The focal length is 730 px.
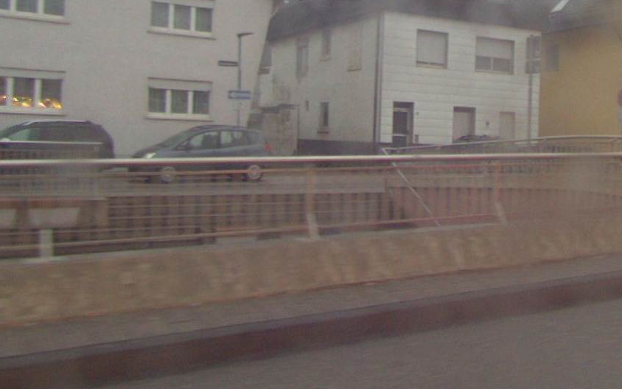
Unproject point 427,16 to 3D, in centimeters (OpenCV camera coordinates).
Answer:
(499, -735, 3043)

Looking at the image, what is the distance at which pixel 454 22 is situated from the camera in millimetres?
31007

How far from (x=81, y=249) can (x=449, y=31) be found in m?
21.5

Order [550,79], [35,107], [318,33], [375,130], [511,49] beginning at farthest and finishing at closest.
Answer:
1. [550,79]
2. [318,33]
3. [511,49]
4. [375,130]
5. [35,107]

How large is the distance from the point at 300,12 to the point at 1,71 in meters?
17.1

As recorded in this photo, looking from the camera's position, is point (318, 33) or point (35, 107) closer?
point (35, 107)

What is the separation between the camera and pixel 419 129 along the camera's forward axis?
101 feet

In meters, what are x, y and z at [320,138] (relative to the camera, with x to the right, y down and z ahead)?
(0.49, -2.62, 35.03)

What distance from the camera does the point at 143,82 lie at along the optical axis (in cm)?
2477

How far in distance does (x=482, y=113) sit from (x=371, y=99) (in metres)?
5.45

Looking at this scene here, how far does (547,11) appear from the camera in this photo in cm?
3823

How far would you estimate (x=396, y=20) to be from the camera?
1176 inches

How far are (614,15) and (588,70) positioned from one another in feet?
10.0

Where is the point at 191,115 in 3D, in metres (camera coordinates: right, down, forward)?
(-4.03, -2.65, 25.65)

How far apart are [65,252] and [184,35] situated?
1332 cm

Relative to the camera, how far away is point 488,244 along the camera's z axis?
264 inches

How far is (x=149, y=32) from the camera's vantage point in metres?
24.7

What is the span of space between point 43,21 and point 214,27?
542 centimetres

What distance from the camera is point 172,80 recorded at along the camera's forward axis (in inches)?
996

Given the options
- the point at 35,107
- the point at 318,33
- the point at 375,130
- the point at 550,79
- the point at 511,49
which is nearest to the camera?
the point at 35,107

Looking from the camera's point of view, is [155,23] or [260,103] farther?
[260,103]

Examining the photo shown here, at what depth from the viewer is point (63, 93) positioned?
77.7ft

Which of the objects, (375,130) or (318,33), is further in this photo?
(318,33)
